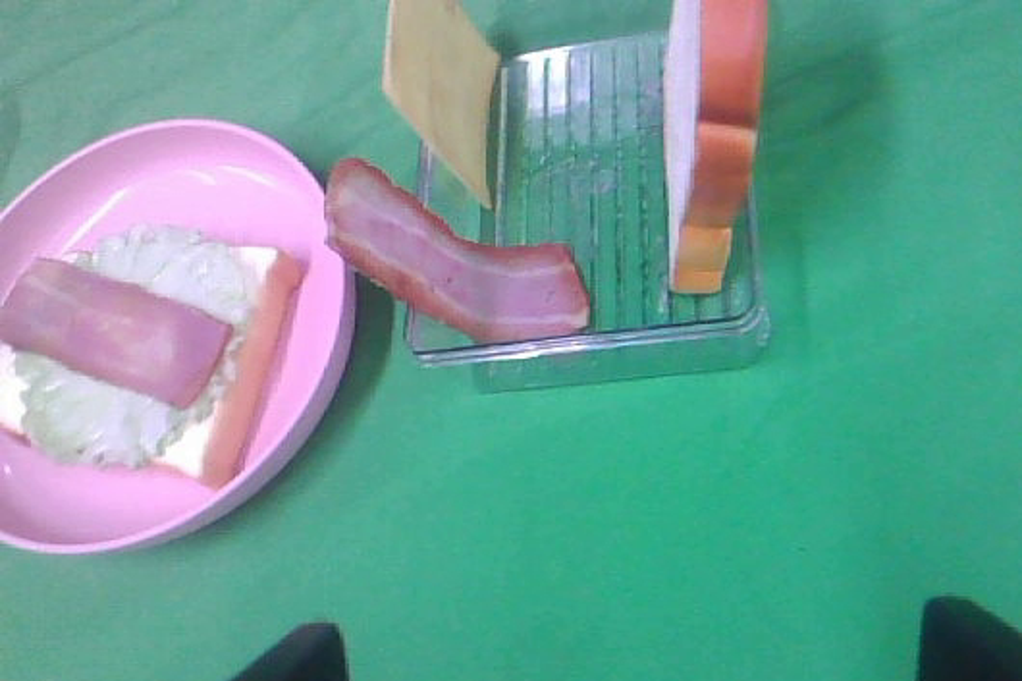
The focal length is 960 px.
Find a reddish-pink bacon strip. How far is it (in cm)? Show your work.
Position in the image: (498, 294)
Edge pixels: (327, 211), (587, 320)
Size in pixels = √((587 − 327)² + (320 − 211)²) = 282 px
Real size ≈ 10.9 cm
Distance from the camera = focal length × real size ÷ size in pixels = 960 × 10.9 ÷ 282 = 37.1 cm
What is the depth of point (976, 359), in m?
0.350
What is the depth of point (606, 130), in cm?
42.8
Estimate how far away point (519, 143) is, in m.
0.437
